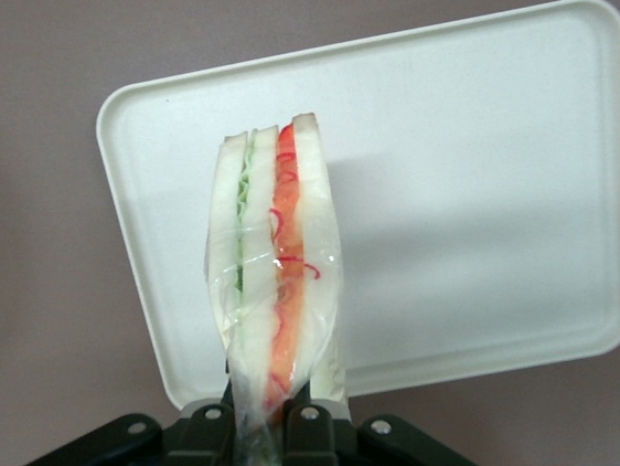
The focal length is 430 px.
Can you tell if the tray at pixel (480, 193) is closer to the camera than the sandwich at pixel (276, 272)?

nope

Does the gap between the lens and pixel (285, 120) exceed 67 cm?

nope

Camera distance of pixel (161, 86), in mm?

It's about 312 mm away.

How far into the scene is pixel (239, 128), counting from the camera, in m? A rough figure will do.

Somewhere near 0.32 m.

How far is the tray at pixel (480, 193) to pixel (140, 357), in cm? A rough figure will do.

It's about 30 cm.

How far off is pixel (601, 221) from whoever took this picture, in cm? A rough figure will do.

I'd say 33 cm.

